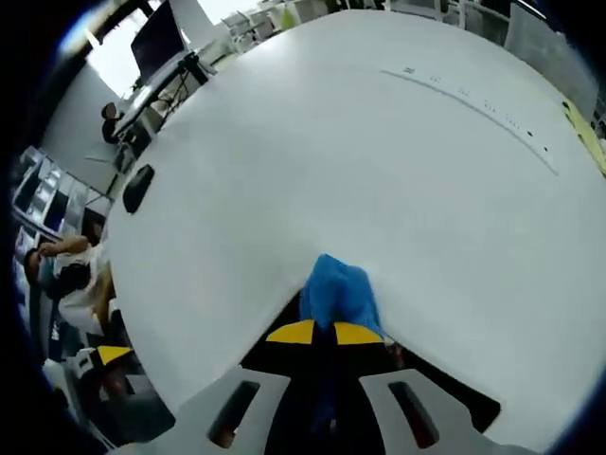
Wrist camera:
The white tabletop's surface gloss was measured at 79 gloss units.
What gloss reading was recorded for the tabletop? 79 gloss units
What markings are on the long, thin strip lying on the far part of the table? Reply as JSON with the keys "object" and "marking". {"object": "long thin white strip", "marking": "small dark marks along its length"}
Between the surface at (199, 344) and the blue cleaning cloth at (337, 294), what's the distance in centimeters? 15.8 centimeters
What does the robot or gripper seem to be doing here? It seems to be wiping the tabletop with a cloth held in its gripper.
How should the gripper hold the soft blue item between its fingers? Pinch it firmly, keeping it bunched
